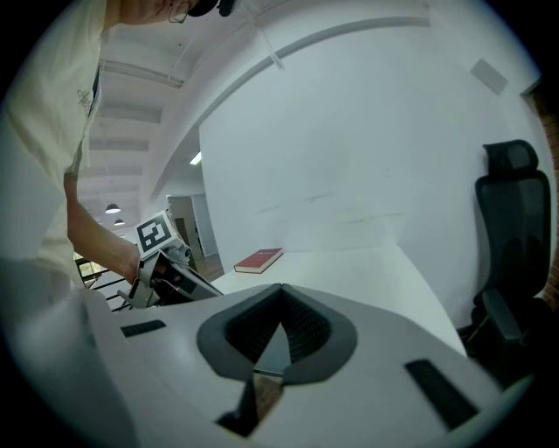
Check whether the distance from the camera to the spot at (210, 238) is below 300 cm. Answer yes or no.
No
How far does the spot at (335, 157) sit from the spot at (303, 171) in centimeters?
They're about 18.0 cm apart.
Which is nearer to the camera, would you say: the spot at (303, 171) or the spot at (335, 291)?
The spot at (335, 291).
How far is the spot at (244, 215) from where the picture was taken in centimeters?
The spot at (244, 215) sits about 92.5 cm away.
